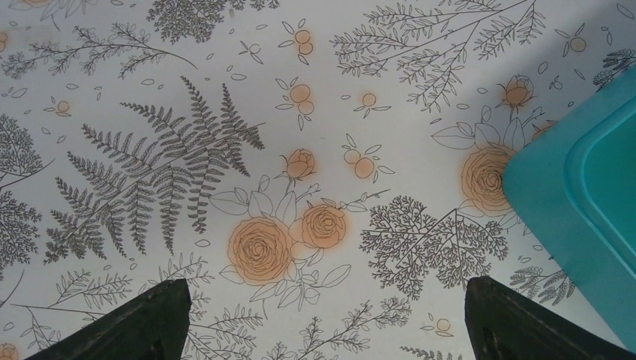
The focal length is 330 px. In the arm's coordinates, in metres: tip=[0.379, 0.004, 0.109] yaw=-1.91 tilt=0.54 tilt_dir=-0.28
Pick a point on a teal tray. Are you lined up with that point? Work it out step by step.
Teal tray: pixel (571, 174)
Spot straight below the gripper: (331, 253)
Gap right in the image ~ 0.103 m
Gap up in the image ~ 0.039 m
Image right, in the arm's axes = (cos(yaw), sin(yaw)) = (cos(-1.91), sin(-1.91)) = (-0.333, -0.943)
Image up, in the arm's axes = (-sin(yaw), cos(yaw)) = (0.943, -0.333)
Move = gap right * image right + gap up * image up = 0.103 * (-0.333, -0.943) + 0.039 * (0.943, -0.333) = (0.002, -0.110) m
New position = tip + move = (0.379, 0.004) + (0.002, -0.110) = (0.381, -0.106) m
Distance to move = sqrt(0.002**2 + (-0.110)**2) = 0.110 m
Lined up (within 0.02 m)? 0.110 >= 0.02, so no
